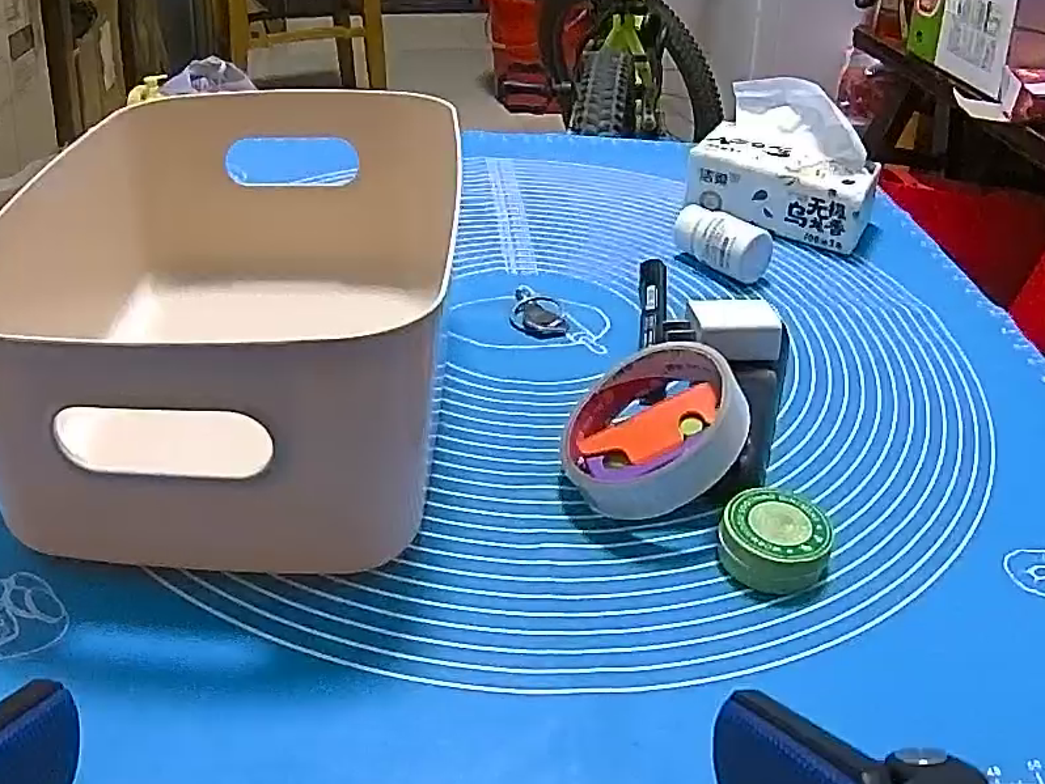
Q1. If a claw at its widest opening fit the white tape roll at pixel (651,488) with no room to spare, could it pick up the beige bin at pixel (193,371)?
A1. no

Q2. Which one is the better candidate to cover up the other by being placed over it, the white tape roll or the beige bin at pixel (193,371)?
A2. the beige bin

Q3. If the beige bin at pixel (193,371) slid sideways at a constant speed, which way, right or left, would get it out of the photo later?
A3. right

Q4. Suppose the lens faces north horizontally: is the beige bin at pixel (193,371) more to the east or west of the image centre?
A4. west

